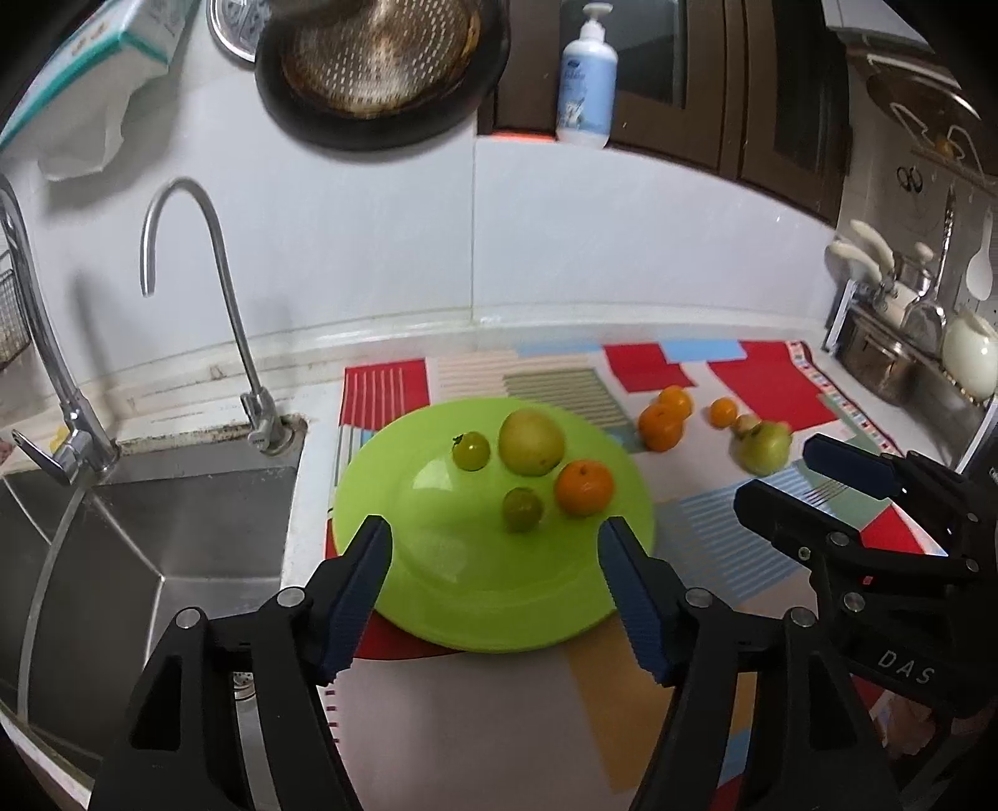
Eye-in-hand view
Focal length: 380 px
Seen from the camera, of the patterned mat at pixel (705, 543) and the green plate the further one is the patterned mat.
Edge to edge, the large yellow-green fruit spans 0.050 meters.
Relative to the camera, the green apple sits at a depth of 0.278 meters.
